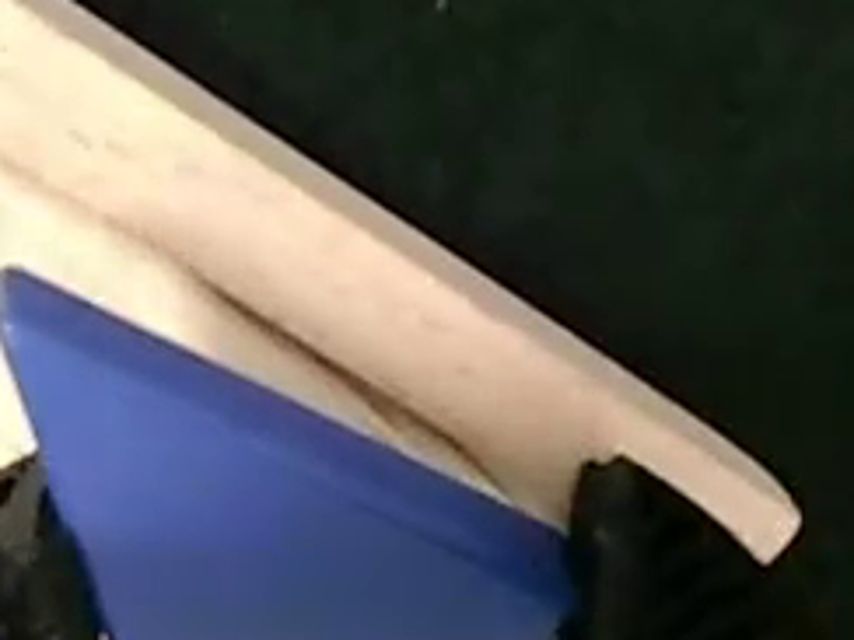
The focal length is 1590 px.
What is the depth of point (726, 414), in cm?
13.2
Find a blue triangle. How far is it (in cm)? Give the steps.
Position in the image: (323, 606)
Edge pixels: (110, 631), (482, 496)
Size in pixels = √((482 − 110)² + (631 − 496)²) = 396 px
Physical size ≈ 3.0 cm
Depth = focal length × physical size / size in pixels = 1590 × 3.0 / 396 = 12.0 cm
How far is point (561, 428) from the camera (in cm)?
12.5
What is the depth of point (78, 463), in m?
0.113
